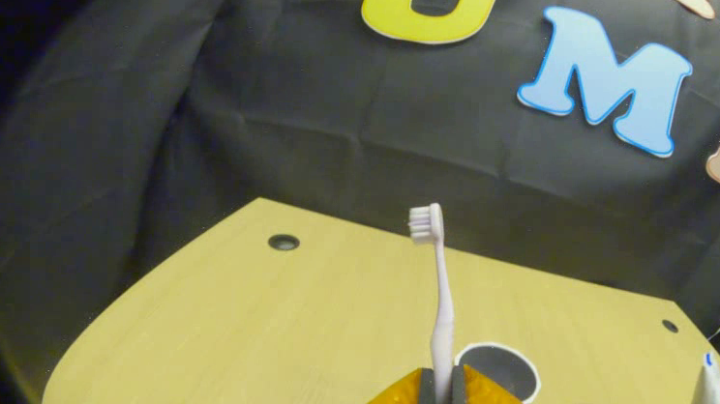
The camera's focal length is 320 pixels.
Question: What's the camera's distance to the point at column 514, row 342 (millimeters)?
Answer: I'd say 378 millimeters.

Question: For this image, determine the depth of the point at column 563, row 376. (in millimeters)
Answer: About 301 millimeters.

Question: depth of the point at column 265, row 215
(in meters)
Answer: Somewhere near 0.693 meters.

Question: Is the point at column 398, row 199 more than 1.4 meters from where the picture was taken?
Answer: no

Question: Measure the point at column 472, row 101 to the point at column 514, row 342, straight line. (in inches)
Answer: They're about 21.1 inches apart.

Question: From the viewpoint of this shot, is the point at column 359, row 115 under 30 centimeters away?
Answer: no

